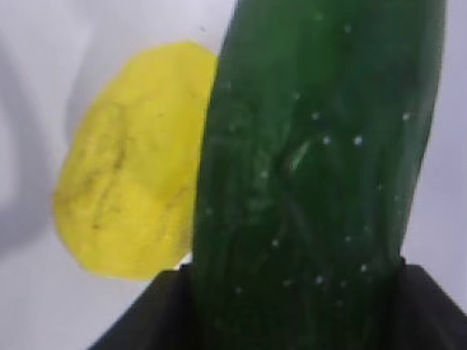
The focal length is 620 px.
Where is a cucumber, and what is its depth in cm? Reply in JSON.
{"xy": [316, 203], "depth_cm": 10.0}
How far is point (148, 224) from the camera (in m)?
0.15
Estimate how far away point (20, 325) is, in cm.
20.1
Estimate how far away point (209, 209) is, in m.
0.10
